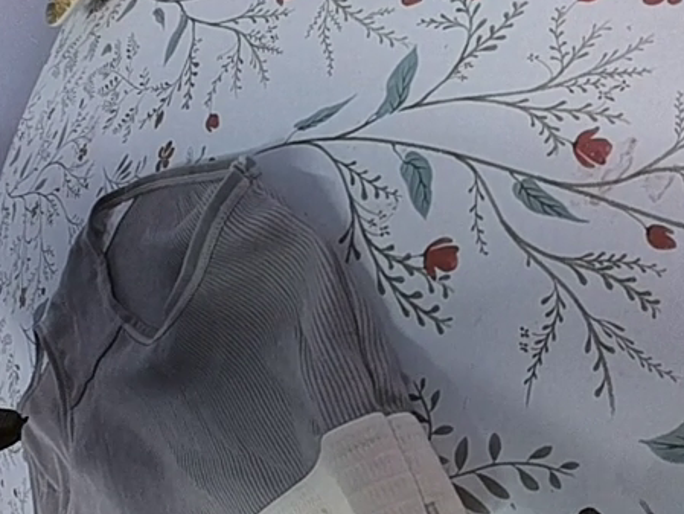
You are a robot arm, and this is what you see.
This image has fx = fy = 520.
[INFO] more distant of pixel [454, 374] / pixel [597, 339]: pixel [454, 374]
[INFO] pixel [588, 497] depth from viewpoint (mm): 106
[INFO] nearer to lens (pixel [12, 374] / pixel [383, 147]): pixel [383, 147]
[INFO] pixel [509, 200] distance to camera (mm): 139
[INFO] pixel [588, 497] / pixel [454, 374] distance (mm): 49
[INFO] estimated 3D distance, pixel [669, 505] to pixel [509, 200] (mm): 91
